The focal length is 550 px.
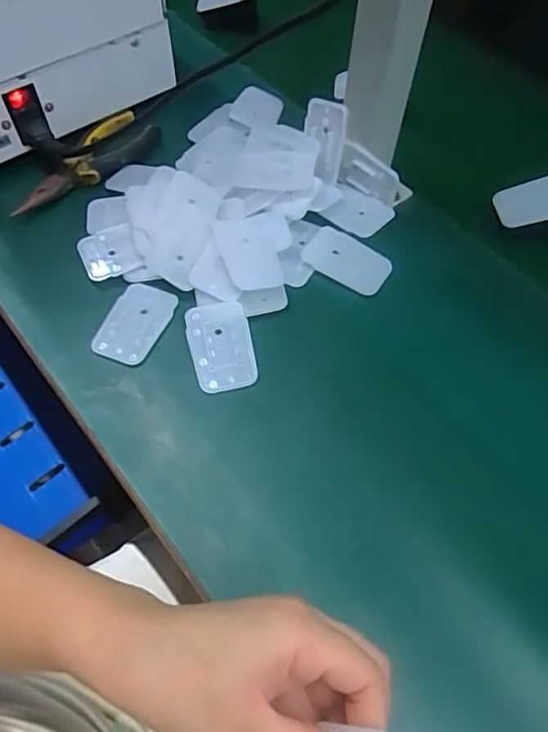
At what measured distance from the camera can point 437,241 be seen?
472mm

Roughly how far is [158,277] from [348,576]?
259 millimetres

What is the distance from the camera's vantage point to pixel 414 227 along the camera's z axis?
47.7 cm

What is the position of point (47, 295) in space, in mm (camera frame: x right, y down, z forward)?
(-180, -56, 438)

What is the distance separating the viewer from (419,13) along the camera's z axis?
15.11 inches

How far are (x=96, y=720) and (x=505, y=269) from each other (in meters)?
0.450

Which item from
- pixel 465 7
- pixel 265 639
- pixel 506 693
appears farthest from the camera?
pixel 465 7

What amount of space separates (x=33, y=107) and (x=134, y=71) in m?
0.098

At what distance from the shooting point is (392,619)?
322 millimetres

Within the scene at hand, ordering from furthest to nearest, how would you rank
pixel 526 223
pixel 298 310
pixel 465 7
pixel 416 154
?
pixel 465 7, pixel 416 154, pixel 526 223, pixel 298 310

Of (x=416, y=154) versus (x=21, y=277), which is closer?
(x=21, y=277)

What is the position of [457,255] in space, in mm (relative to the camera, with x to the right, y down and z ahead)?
(155, -93, 467)

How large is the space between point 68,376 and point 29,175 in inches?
8.39

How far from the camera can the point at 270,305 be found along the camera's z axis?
16.66 inches

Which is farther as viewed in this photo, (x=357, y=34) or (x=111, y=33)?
(x=111, y=33)

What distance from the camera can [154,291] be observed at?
0.434 meters

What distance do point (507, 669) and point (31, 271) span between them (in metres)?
0.433

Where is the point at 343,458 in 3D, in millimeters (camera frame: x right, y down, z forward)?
(47, 63, 376)

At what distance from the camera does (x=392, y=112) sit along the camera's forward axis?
44.5cm

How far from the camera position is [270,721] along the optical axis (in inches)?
8.10

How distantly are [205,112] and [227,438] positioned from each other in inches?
13.27

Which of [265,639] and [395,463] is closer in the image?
[265,639]

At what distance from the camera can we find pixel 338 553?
34.5 cm
